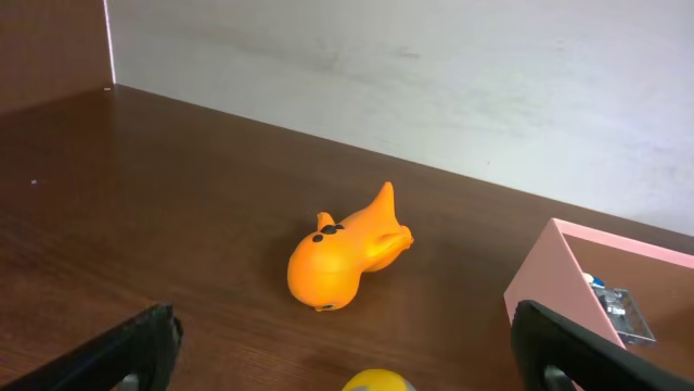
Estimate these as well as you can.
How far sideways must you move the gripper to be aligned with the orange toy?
Right by 0.4 centimetres.
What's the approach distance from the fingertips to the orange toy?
17.8 centimetres.
